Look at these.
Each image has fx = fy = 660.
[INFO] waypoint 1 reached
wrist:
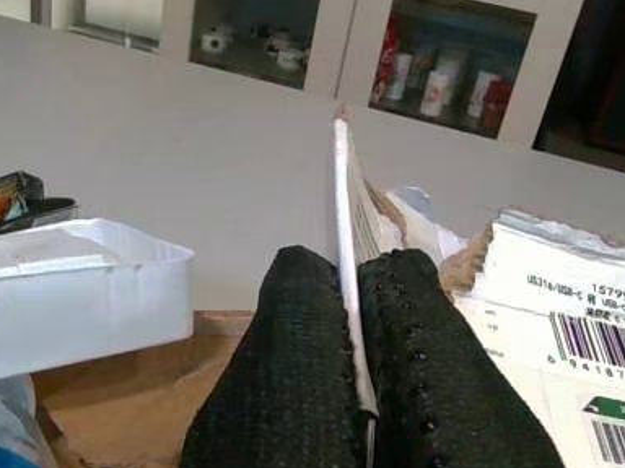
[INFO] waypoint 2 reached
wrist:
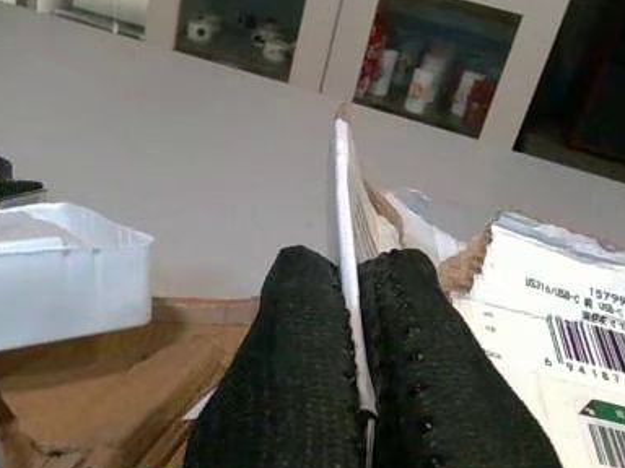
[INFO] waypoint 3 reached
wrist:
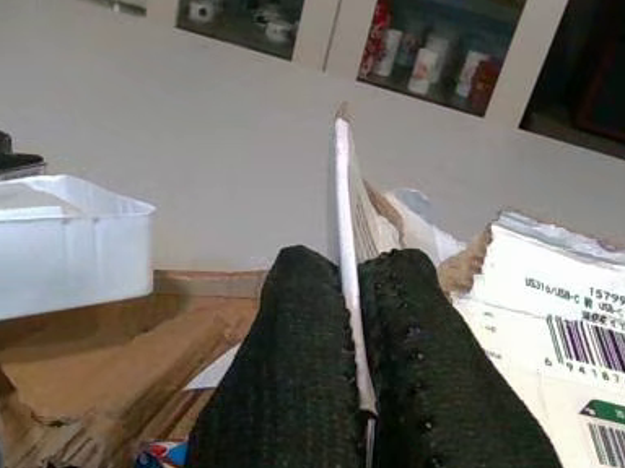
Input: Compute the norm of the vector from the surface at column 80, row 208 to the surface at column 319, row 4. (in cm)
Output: 91.9 centimetres.
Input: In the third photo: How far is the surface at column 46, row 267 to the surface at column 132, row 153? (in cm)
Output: 18.7 centimetres.
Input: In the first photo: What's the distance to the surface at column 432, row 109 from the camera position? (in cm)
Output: 113.5 centimetres.
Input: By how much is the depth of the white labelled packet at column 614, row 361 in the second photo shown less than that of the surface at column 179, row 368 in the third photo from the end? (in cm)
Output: 9.5 centimetres.
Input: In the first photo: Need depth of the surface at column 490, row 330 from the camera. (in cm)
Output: 15.6 centimetres.
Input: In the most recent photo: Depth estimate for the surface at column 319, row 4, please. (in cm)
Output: 108.2 centimetres.
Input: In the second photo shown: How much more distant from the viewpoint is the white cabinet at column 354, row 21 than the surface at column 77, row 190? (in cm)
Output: 70.1 centimetres.
